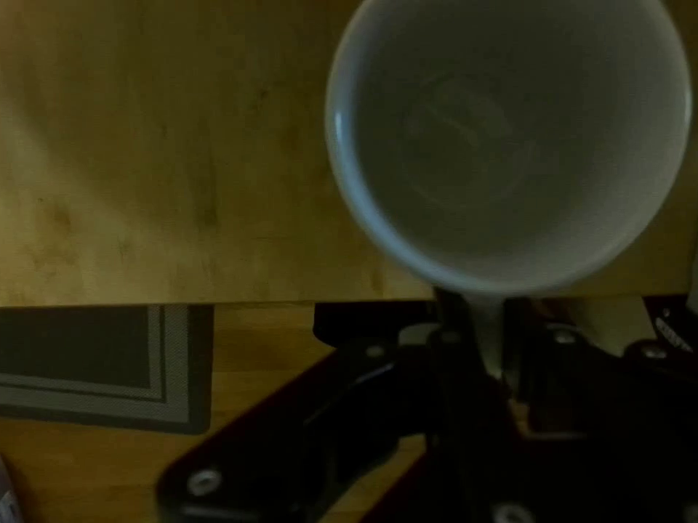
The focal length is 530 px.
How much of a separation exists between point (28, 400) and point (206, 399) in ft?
1.386

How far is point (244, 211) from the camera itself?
28.2 cm

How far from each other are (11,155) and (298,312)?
973 mm

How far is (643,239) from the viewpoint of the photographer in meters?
0.274

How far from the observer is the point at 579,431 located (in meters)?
0.096

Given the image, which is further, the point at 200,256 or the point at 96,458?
the point at 96,458

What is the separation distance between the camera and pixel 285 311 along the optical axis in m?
1.234

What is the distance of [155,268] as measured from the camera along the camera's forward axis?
11.59 inches

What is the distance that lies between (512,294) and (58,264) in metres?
0.254

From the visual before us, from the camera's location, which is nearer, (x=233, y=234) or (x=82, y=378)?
(x=233, y=234)

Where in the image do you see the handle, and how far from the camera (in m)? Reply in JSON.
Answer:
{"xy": [487, 319], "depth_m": 0.153}

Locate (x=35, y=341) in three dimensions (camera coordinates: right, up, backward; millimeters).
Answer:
(-720, -185, -1269)

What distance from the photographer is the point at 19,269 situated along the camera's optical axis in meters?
0.297

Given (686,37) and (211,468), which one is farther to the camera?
(686,37)

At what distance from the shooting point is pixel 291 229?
28.4 centimetres

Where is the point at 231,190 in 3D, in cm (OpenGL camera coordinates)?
(-6.0, 3.7, -27.9)

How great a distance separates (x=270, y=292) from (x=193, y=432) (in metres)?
1.192

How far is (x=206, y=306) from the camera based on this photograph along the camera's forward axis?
1.234 meters
